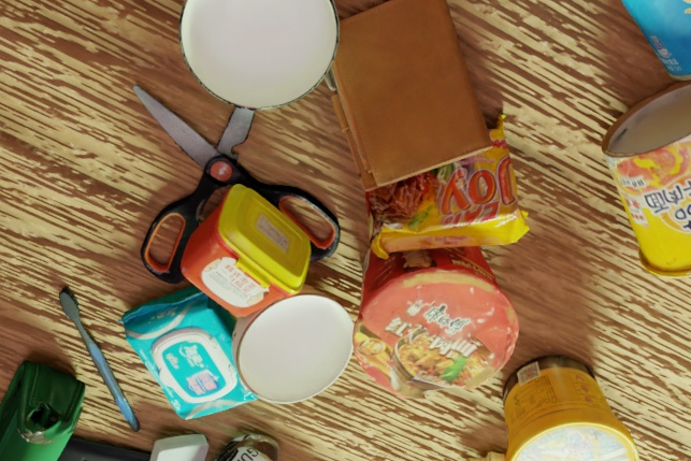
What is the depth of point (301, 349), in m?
0.872
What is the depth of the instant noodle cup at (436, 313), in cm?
85.7
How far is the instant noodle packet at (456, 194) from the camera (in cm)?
79.9
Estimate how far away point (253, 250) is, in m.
0.790
